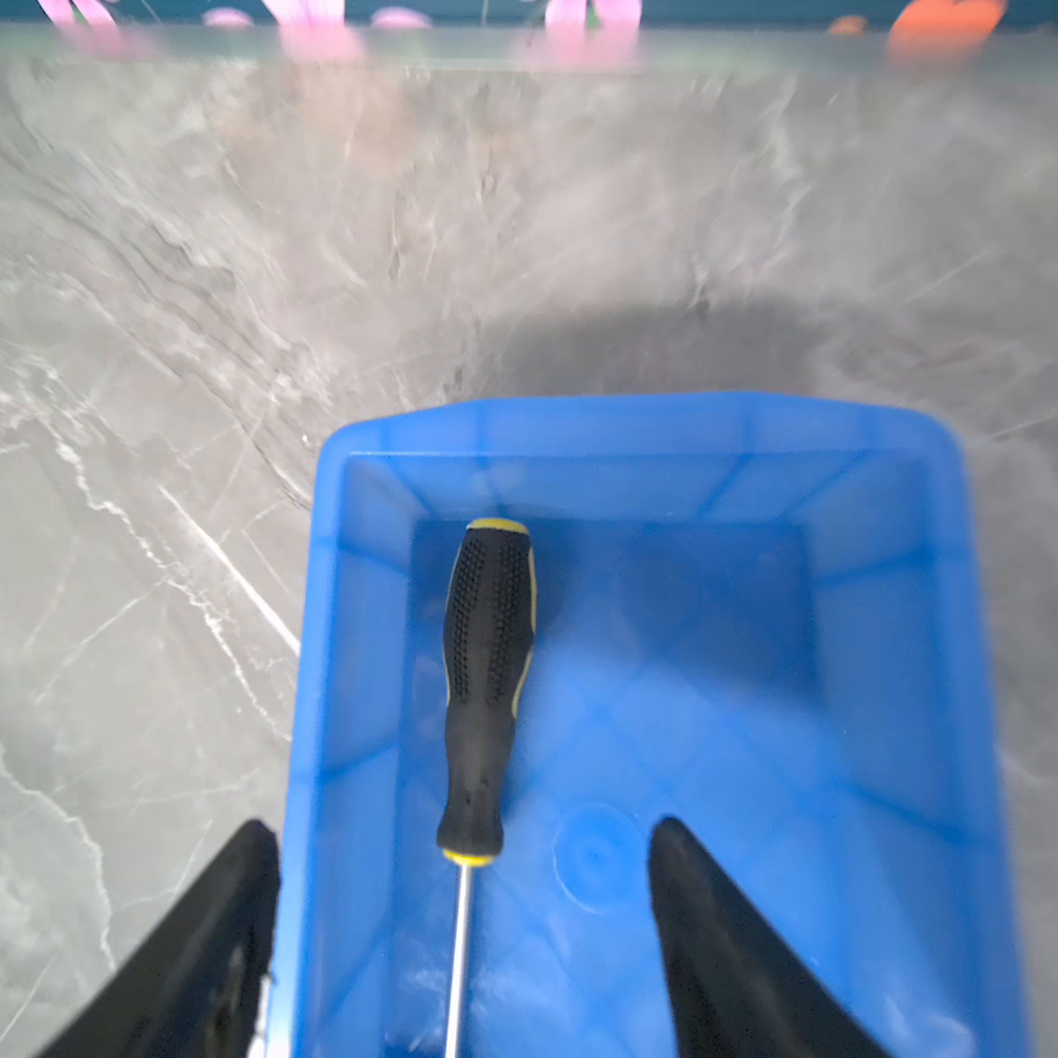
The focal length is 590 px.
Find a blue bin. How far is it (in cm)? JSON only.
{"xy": [624, 417], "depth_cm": 13.0}
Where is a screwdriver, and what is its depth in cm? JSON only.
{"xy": [485, 677], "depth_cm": 15.6}
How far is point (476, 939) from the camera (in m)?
0.165
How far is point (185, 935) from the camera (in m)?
0.068
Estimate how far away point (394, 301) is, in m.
0.217
